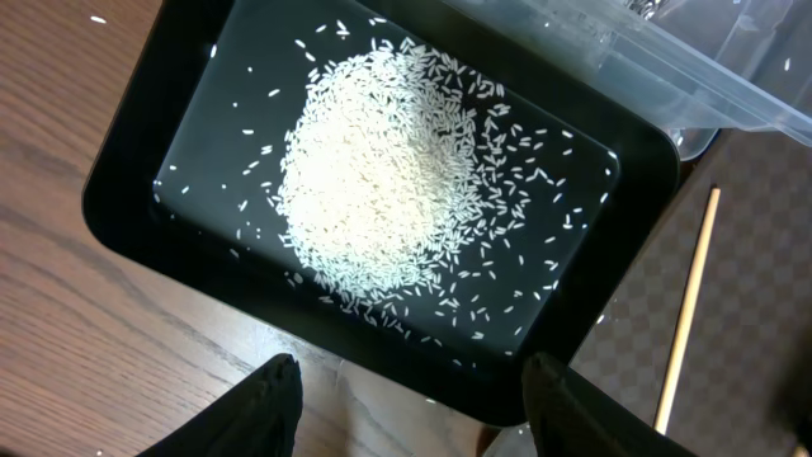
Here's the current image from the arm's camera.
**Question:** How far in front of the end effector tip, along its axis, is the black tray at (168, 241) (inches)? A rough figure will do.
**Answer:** Close to 6 inches.

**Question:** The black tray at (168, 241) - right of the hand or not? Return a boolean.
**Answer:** False

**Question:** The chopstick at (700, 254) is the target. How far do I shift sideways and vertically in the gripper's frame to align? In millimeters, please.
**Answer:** The gripper should go 193 millimeters right and 61 millimeters down.

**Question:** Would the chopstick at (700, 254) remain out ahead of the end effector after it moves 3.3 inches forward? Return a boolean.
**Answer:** True

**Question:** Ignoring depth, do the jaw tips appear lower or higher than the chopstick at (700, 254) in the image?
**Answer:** In the image, the jaw tips appear lower than the chopstick at (700, 254).

